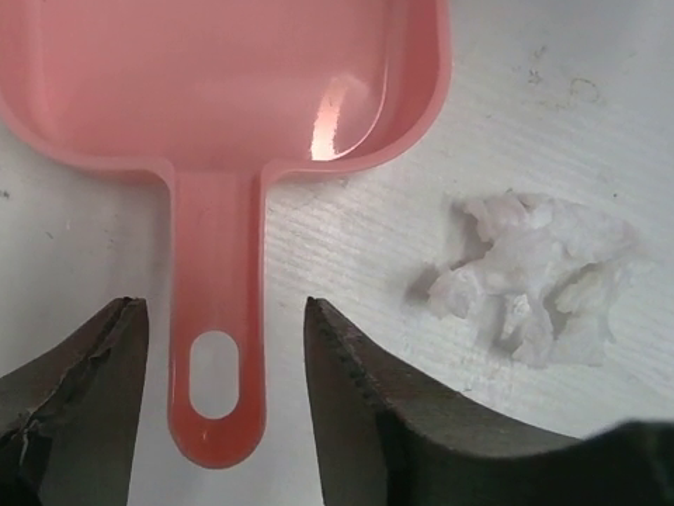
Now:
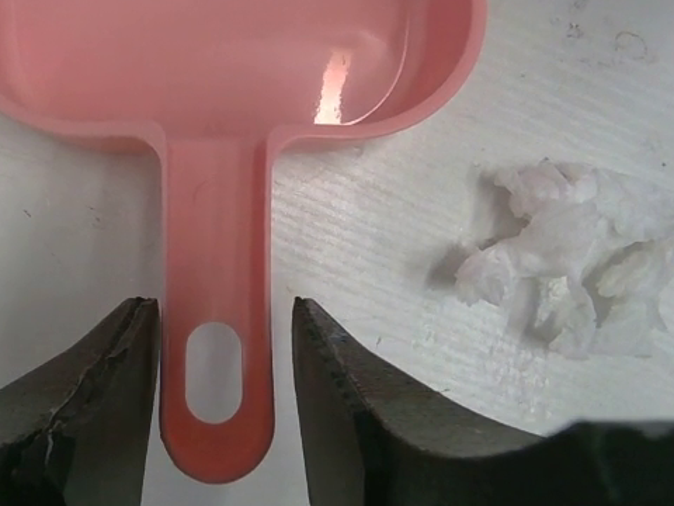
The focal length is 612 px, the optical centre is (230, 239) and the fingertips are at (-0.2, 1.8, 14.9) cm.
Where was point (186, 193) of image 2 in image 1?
[190, 219]
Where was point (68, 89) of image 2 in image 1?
[86, 125]
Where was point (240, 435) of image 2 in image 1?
[237, 428]
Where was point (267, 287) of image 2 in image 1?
[261, 302]
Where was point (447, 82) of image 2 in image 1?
[418, 123]
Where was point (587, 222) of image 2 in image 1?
[543, 246]
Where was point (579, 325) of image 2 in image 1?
[537, 337]
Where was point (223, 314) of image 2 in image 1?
[222, 324]
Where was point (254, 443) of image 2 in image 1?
[249, 435]
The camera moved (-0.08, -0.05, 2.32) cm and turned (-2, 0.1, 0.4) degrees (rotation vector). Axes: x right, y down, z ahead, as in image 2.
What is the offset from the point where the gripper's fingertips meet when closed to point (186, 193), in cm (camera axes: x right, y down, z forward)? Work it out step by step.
In image 1: (190, 219)
Lens distortion: small
With the camera's turn undone = (190, 219) rotated by (2, -0.1, -0.4) degrees = (189, 198)
Shift in y = 198 - 193 = 5 px, too small to triangulate
Estimated depth ≈ 14.2 cm
Right of the camera = (x - centre x) × depth / focal length = (186 - 230) × 14.2 / 612 = -1.0 cm
Down from the camera = (y - centre y) × depth / focal length = (193 - 239) × 14.2 / 612 = -1.1 cm
From the fingertips = (right, down, depth) - fingertips = (-1.0, -1.1, 14.2) - (-0.2, 1.8, 14.9) = (-0.8, -2.9, -0.7) cm
Is that point where the fingertips would close? no
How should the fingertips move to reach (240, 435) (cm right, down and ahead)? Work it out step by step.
In image 1: (237, 428)
Lens distortion: small
With the camera's turn undone = (237, 428) rotated by (2, -0.1, -0.4) degrees = (237, 405)
Shift in y = 405 - 435 = -30 px
Pixels from centre = 405 - 239 = 166 px
Depth = (focal length × move down - pixels from centre × move ahead) / shift = (612 × (-0.05) - 166 × 2.32) / (-30) = (-30.6 - 385.12) / (-30) = -415.72 / (-30) = 13.9 cm
Right of the camera = (x - centre x) × depth / focal length = (240 - 230) × 13.9 / 612 = 0.2 cm
Down from the camera = (y - centre y) × depth / focal length = (435 - 239) × 13.9 / 612 = 4.5 cm
From the fingertips = (right, down, depth) - fingertips = (0.2, 4.5, 13.9) - (-0.2, 1.8, 14.9) = (0.4, 2.7, -1.0) cm
Is that point where the fingertips would close? maybe
